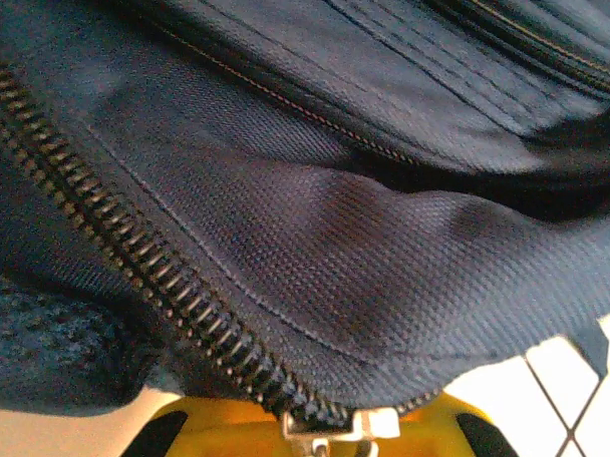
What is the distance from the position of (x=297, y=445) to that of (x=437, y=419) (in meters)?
0.023

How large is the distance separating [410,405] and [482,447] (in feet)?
0.044

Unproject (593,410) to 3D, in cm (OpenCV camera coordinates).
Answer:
(15.1, 9.6, 20.5)

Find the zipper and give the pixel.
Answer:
(140,275)

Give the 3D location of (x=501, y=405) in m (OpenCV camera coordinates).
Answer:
(0.090, 0.081, 0.180)

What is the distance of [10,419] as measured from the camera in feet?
0.347

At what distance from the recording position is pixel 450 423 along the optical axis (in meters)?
0.061

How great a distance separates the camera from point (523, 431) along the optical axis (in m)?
0.180

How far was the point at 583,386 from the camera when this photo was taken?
0.208m

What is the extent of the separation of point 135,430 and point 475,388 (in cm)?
14.0

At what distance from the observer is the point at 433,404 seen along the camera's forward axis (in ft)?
0.220

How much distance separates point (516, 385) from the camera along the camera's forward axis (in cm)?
18.8

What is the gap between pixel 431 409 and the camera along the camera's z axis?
6.5 centimetres

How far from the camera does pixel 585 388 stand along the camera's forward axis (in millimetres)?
208

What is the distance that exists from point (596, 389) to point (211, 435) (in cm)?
23.7
